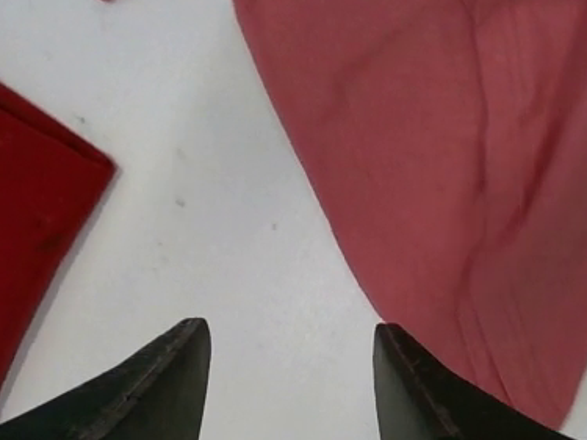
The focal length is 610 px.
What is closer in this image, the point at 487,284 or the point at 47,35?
the point at 487,284

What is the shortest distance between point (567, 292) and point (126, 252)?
26.6cm

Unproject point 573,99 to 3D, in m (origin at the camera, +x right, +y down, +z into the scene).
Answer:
(0.134, -0.057, 0.291)

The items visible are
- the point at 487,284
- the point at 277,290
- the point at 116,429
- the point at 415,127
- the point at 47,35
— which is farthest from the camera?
the point at 47,35

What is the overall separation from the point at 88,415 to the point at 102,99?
0.343 m

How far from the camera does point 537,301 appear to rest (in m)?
0.311

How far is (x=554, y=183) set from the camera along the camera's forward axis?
11.47 inches

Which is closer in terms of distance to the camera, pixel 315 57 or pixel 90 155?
pixel 315 57

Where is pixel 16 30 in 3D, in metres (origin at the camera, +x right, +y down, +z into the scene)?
(-0.182, -0.124, 0.416)

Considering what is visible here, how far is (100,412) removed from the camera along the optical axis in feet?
0.288

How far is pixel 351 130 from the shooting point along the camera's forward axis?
13.90 inches

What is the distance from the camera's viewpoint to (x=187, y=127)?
384mm

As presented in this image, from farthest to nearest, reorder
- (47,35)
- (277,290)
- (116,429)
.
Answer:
(47,35), (277,290), (116,429)

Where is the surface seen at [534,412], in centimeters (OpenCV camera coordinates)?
(13.2, 10.5, 32.2)

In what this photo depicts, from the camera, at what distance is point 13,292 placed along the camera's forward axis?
0.390 meters

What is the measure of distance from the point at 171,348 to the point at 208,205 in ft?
0.871

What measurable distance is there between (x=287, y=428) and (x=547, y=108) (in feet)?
0.778

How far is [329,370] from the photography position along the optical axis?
364 mm

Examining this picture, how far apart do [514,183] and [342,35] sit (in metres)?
0.128

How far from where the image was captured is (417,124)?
1.125 feet

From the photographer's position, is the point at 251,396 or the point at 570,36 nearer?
the point at 570,36

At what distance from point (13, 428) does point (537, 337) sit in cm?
29.0

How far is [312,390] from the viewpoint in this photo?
0.367 meters
